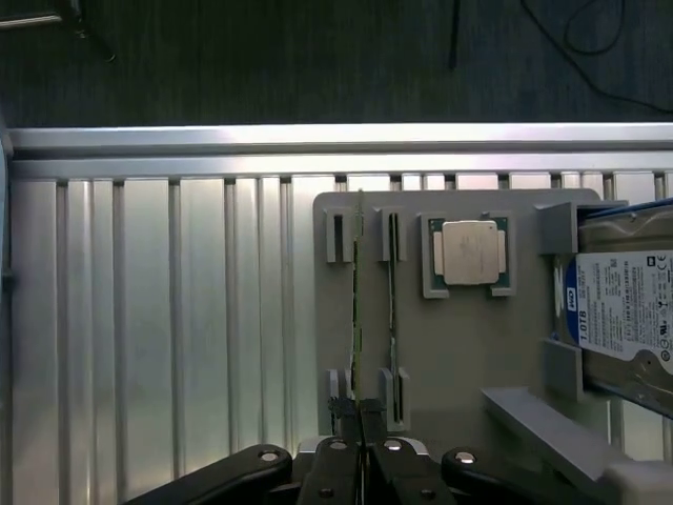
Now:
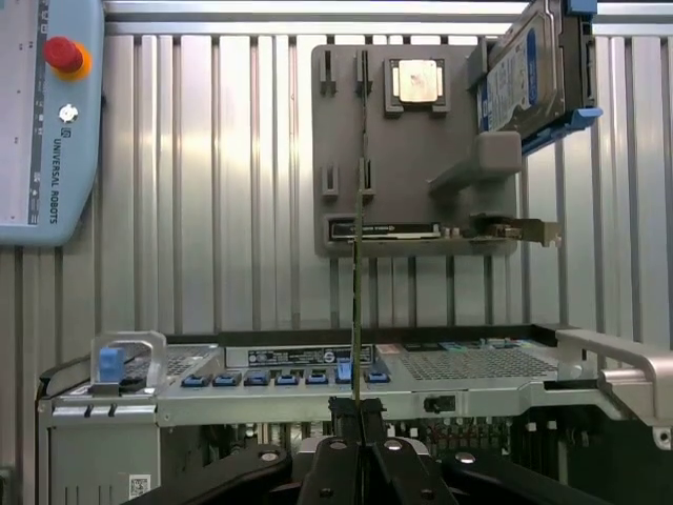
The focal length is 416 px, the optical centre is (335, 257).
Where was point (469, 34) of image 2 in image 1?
[539, 169]
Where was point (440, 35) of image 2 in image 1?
[497, 171]
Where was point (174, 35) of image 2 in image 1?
[114, 178]
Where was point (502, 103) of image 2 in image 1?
[610, 319]
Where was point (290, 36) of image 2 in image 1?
[283, 176]
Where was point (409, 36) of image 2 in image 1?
[453, 174]
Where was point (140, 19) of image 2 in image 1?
[66, 155]
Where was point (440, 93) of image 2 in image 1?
[502, 269]
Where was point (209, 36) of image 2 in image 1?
[166, 179]
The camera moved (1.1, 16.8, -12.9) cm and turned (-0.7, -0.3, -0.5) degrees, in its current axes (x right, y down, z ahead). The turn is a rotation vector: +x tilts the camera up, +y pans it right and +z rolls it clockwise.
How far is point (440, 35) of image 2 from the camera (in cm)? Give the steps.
Same point in image 1: (497, 171)
Lens distortion: small
With the camera's turn undone = (497, 171) rotated by (0.7, 0.3, 0.5) degrees = (501, 167)
Parallax in y = 167 − 35 = 132 px
Pixels from centre = 167 − 257 = -90 px
Depth = (focal length × move down − pixels from centre × move ahead) ÷ parallax = (416 × 16.8 − (-90) × (-12.9)) ÷ 132 = (6988.8 − 1161) ÷ 132 = 5827.8 ÷ 132 = 44.1 cm
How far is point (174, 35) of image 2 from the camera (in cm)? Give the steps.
Same point in image 1: (114, 178)
Lens distortion: small
With the camera's turn undone = (114, 178) rotated by (0.7, 0.3, 0.5) degrees = (117, 171)
Parallax in y = 171 − 35 = 136 px
Pixels from centre = 171 − 257 = -86 px
Depth = (focal length × move down − pixels from centre × move ahead) ÷ parallax = (416 × 16.8 − (-86) × (-12.9)) ÷ 136 = (6988.8 − 1109.4) ÷ 136 = 5879.4 ÷ 136 = 43.2 cm
